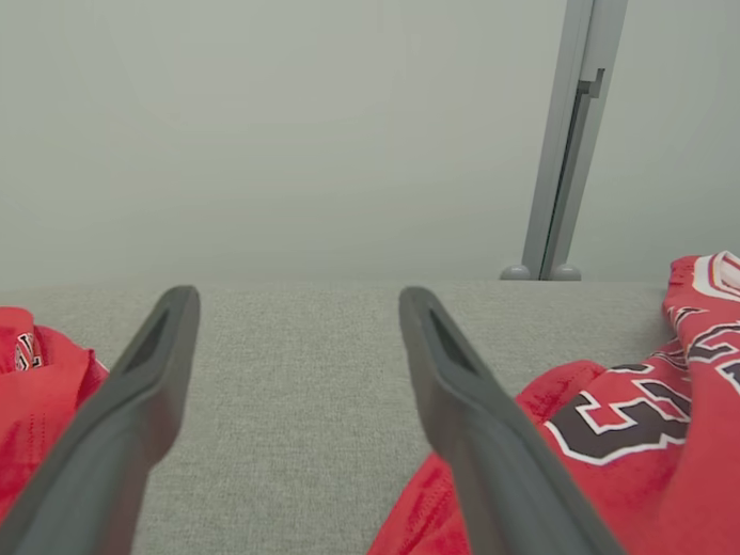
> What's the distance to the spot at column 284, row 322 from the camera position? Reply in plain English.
Estimated at 37 cm.
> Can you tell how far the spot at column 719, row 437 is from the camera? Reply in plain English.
Maybe 21 cm.
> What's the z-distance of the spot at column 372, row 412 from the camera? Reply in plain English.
Maybe 29 cm.
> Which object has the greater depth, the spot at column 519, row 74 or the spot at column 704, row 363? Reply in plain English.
Probably the spot at column 519, row 74.
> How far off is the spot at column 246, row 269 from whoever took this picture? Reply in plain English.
Its depth is about 73 cm.
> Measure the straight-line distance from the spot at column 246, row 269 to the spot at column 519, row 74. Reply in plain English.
Around 43 cm.
